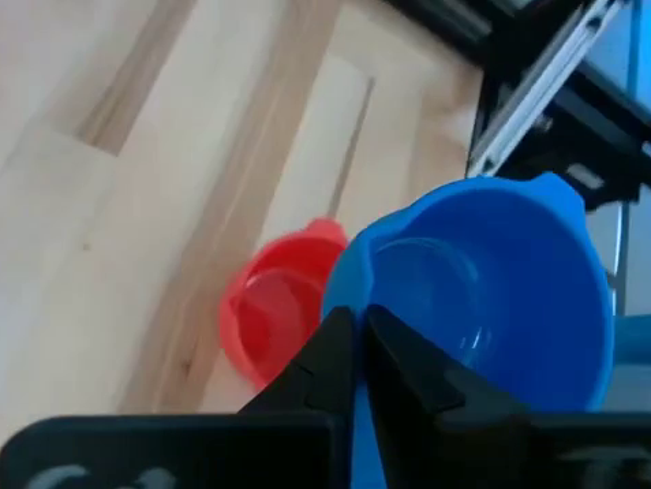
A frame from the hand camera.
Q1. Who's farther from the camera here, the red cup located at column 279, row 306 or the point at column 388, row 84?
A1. point at column 388, row 84

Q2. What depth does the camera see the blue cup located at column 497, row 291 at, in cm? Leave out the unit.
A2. 14.7

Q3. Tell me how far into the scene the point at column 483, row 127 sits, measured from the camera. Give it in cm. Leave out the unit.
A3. 37.0

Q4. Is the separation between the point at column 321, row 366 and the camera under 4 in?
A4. Yes.

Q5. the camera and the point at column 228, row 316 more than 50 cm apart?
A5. No.

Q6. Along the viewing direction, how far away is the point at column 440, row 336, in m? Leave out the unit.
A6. 0.149

